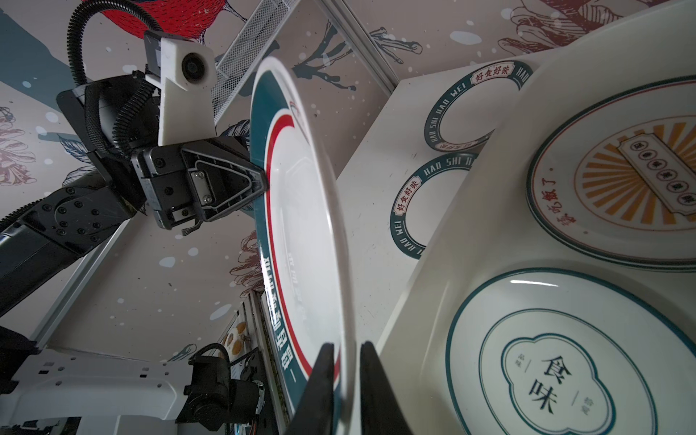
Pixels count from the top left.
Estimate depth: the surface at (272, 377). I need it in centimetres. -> about 51 centimetres
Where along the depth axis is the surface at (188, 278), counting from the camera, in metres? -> about 0.66 metres
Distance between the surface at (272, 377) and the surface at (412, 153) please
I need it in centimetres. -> about 52 centimetres
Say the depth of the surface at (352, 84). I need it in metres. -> about 0.71 metres
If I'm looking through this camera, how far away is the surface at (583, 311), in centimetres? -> about 22 centimetres
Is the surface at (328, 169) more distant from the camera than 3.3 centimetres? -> yes
